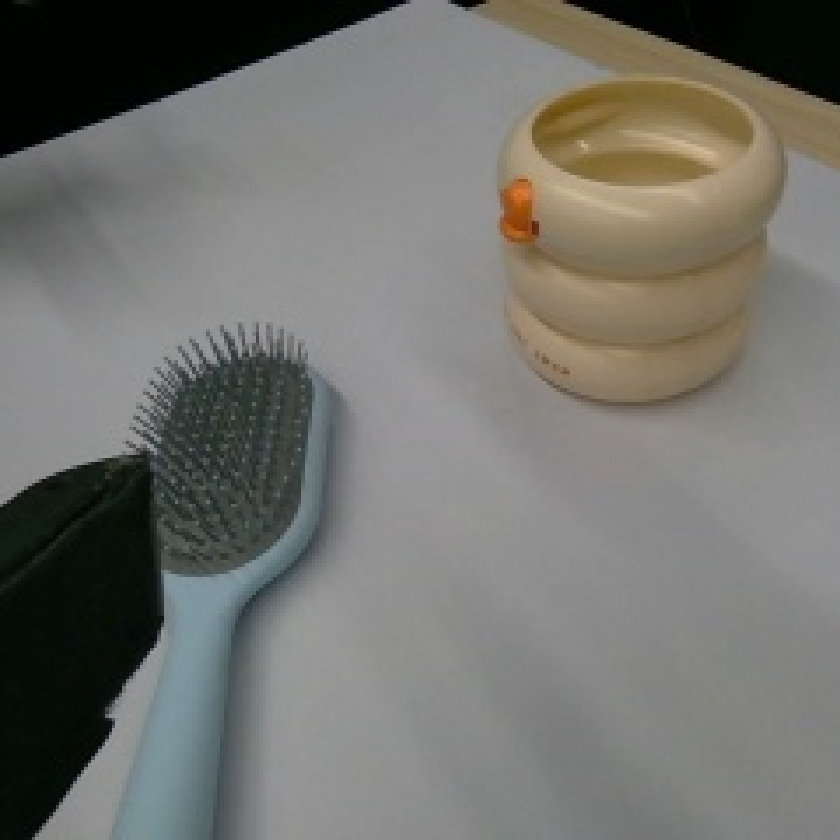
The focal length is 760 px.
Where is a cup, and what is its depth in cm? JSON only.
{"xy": [635, 239], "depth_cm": 25.1}
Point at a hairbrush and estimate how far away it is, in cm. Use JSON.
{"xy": [222, 526], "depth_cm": 26.7}
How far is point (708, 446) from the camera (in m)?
0.298
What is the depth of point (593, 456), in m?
0.301
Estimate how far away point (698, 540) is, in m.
0.271
